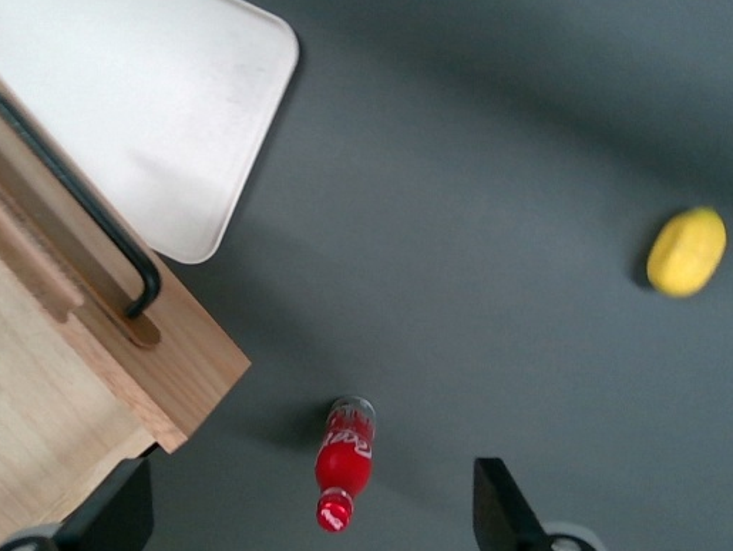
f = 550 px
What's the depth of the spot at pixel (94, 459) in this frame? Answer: approximately 38.6cm
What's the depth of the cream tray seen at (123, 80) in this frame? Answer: approximately 55.6cm
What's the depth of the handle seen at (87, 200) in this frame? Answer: approximately 30.6cm
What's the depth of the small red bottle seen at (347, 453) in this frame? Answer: approximately 49.6cm
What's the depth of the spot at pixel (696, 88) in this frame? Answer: approximately 54.2cm
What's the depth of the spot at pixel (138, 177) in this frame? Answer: approximately 57.4cm
